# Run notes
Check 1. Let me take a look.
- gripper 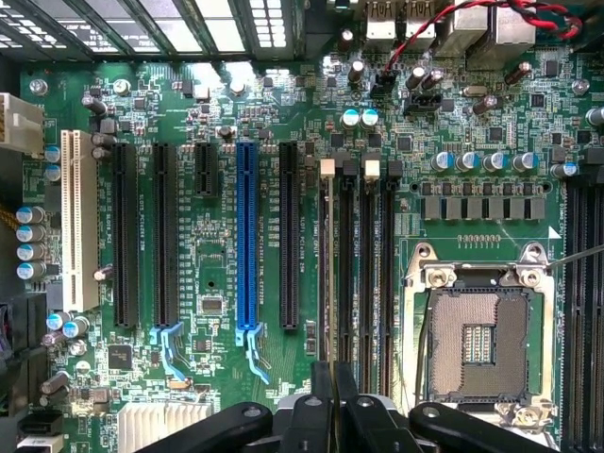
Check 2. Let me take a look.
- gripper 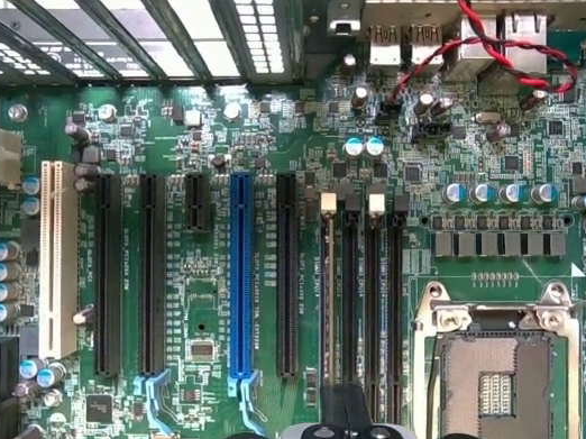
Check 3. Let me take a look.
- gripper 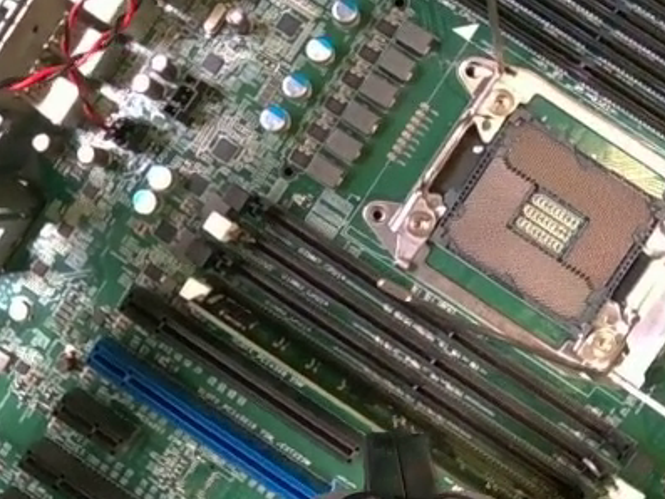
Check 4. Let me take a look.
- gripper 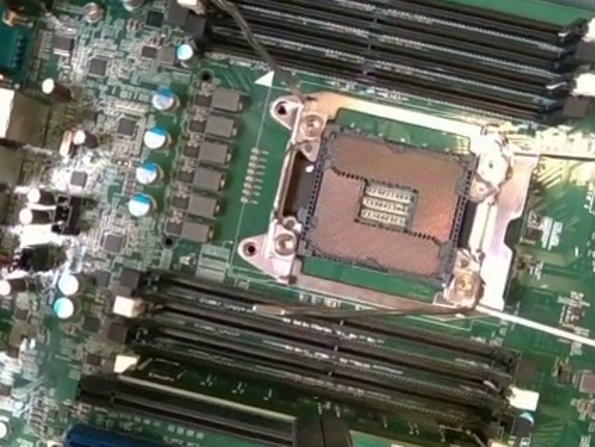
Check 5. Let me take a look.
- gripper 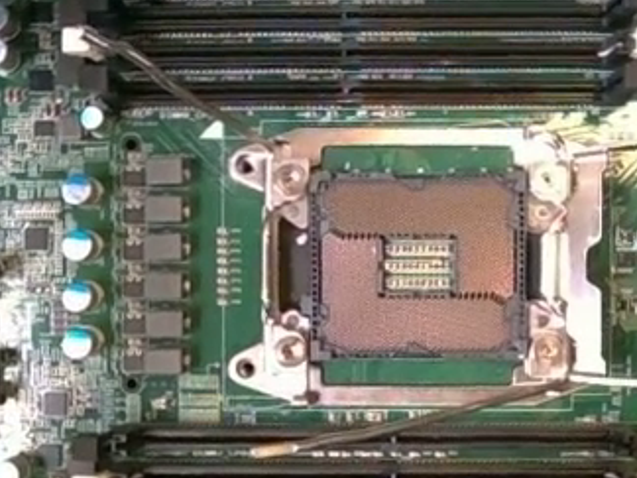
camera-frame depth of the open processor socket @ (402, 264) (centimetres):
21.3
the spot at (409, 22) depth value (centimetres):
21.5
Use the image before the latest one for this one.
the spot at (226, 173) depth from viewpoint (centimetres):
21.6
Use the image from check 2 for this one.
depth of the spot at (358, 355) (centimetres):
19.9
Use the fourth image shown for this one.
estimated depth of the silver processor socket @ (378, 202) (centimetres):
21.5
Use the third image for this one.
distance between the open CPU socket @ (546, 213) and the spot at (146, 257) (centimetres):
13.3
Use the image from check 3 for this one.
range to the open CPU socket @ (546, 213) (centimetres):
21.4
